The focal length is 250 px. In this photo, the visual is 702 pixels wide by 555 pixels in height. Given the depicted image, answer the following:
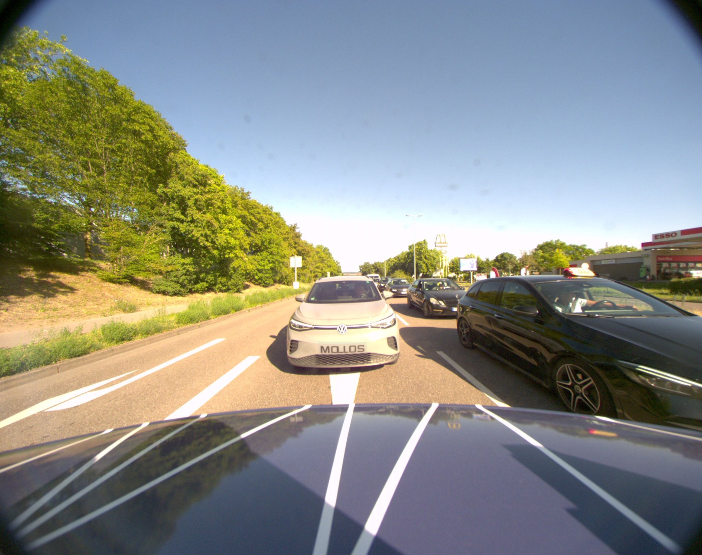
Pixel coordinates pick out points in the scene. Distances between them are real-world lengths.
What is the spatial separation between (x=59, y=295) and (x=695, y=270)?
66.1 m

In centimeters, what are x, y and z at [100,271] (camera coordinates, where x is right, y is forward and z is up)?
(-1417, 1386, 47)

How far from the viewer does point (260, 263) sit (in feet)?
92.7

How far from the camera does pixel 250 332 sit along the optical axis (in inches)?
324

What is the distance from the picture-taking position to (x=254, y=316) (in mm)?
11860

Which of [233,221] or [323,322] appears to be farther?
[233,221]

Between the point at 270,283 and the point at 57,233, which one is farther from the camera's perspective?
the point at 270,283

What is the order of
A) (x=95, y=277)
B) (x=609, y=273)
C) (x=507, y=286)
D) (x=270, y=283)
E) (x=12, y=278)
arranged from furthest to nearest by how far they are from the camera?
(x=609, y=273) → (x=270, y=283) → (x=95, y=277) → (x=12, y=278) → (x=507, y=286)

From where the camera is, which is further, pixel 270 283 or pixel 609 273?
pixel 609 273

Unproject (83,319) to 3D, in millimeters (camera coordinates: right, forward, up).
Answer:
(-9795, 8969, -1437)

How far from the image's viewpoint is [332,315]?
4.35 meters

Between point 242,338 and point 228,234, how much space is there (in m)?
11.8

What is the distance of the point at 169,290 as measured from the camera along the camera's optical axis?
14.3 metres

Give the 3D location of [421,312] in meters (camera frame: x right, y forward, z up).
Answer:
(2.83, 10.11, -1.30)

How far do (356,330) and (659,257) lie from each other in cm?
5314

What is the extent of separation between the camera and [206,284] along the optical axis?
703 inches

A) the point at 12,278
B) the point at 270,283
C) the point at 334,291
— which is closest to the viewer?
the point at 334,291

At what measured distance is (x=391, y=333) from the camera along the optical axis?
3.96 meters

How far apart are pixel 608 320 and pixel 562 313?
0.53 meters

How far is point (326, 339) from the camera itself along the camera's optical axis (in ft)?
11.6

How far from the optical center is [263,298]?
1580 centimetres

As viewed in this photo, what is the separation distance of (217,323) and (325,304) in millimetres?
7160

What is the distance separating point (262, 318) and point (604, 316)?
1100 cm
